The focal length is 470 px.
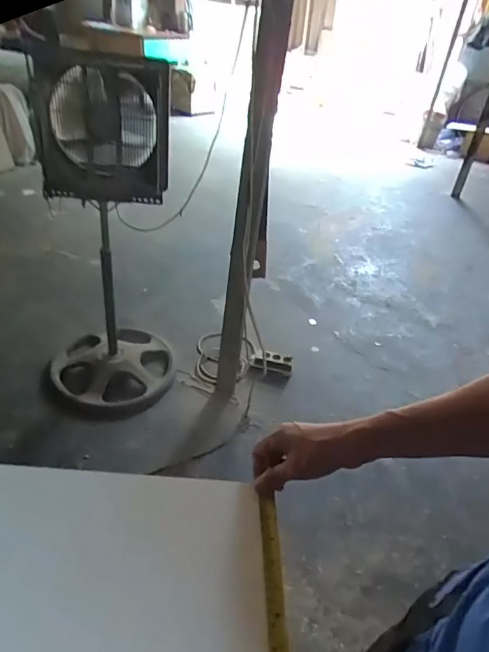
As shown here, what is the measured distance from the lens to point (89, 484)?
0.543 metres

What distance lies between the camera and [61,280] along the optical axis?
212.3 centimetres

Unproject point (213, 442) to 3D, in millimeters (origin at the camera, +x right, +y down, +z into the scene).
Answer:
(-111, 416, 1681)

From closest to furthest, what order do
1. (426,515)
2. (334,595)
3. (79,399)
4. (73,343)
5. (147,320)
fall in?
(334,595), (426,515), (79,399), (73,343), (147,320)

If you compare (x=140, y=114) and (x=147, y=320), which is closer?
(x=140, y=114)

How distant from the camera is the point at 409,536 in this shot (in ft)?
4.514

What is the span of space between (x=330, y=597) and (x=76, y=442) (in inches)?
35.51

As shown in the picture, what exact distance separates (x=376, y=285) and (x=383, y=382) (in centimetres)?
74.6

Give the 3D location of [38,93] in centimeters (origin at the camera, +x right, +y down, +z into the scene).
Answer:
(-59.3, -67.2, 136.2)

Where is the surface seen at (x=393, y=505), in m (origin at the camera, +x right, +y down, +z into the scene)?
(0.452, 0.543, 1.432)

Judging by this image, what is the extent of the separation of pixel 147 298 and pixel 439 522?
150.3 cm

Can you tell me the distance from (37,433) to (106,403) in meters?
0.239

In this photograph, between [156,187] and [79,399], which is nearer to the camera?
[156,187]

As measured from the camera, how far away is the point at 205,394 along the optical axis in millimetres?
1750

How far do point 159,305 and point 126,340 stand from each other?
0.373 metres

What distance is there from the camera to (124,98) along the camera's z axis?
1498 millimetres

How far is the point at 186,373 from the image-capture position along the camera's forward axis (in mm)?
1906

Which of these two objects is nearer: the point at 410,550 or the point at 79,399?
the point at 410,550

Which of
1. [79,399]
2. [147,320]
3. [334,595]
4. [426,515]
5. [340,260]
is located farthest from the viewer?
[340,260]

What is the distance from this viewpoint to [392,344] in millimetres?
2130

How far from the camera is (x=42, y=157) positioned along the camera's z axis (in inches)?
55.01

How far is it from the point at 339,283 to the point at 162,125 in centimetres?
143.6

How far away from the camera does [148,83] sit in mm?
1337
